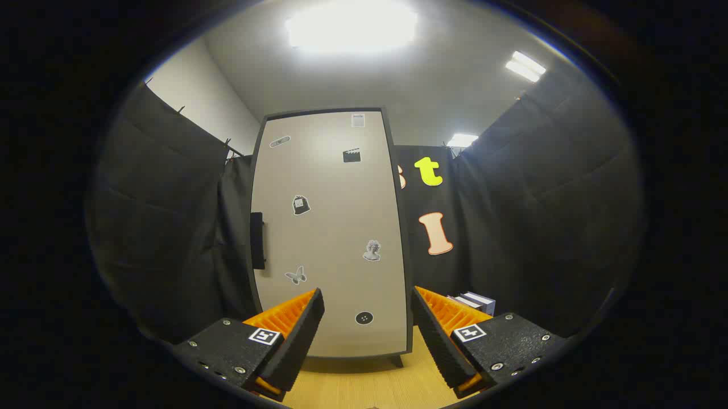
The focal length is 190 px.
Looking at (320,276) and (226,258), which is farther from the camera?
(226,258)

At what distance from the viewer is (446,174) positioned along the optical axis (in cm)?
129.1

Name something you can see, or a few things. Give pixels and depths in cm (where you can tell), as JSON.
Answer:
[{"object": "wooden table", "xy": [364, 386]}, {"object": "tall cabinet", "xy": [333, 226], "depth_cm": 39.8}, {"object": "black handle", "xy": [257, 241], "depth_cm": 35.7}]

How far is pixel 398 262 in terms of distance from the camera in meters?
0.389

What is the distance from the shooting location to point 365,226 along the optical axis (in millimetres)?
403

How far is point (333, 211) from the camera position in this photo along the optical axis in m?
0.406

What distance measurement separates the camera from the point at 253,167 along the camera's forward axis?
41.3 centimetres

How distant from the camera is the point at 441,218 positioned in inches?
49.75

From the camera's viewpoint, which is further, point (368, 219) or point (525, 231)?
point (525, 231)

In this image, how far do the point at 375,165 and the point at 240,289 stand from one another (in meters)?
1.264

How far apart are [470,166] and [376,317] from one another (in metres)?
1.039

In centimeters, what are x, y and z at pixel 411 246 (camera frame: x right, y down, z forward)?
(30.6, 28.0, 128.0)

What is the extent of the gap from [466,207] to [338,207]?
91.0 centimetres

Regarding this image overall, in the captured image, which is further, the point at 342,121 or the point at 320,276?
the point at 342,121

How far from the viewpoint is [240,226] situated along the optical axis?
1.114 m

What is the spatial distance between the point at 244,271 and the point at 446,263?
4.538ft

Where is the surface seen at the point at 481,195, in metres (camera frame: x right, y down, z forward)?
(0.618, -0.102, 0.884)

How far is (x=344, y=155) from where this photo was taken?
1.431ft
